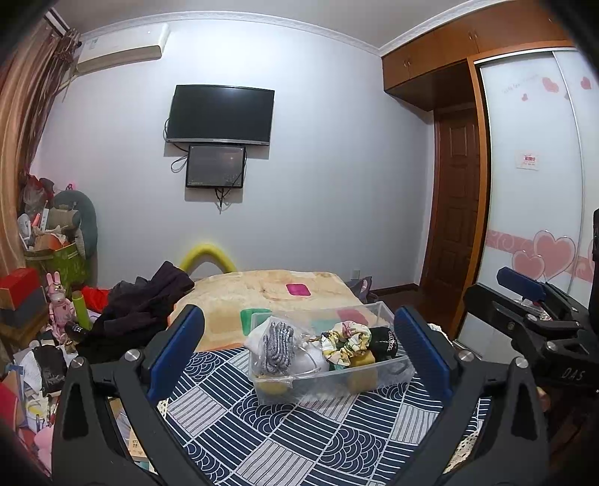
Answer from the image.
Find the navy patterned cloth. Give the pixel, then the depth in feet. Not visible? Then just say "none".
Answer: column 285, row 430, 0.8 feet
